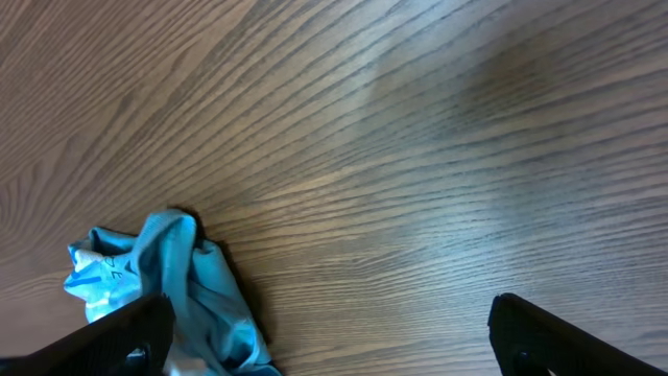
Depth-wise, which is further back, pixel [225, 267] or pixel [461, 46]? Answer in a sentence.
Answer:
Of pixel [225, 267] and pixel [461, 46], the more remote from the camera is pixel [225, 267].
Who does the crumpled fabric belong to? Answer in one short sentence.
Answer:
The photo can't tell me who owns it.
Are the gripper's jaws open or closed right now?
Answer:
The gripper is open, with its two jaws wide apart.
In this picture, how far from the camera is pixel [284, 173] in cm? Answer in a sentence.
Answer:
The range from the camera to pixel [284, 173] is 25 centimetres.
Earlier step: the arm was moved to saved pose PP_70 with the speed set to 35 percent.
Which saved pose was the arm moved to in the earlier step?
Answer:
Pose PP_70
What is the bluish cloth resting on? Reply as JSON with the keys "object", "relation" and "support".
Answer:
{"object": "bluish cloth", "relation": "on", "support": "wooden surface"}
